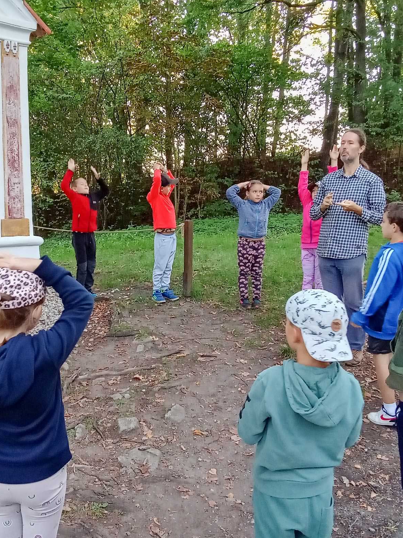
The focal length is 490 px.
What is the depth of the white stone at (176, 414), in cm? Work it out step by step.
Opposite edges: (164, 414), (185, 414)
Physical span ≈ 17.5 cm
Span in the image = 185 - 164 = 21 px
Distance from the camera = focal length · physical span / span in the image = 490 · 17.5 / 21 = 408.3 cm
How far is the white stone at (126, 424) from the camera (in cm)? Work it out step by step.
Opposite edges: (117, 424), (138, 424)
Physical span ≈ 17.2 cm
Span in the image = 138 - 117 = 21 px
Distance from the camera = focal length · physical span / span in the image = 490 · 17.2 / 21 = 401.3 cm
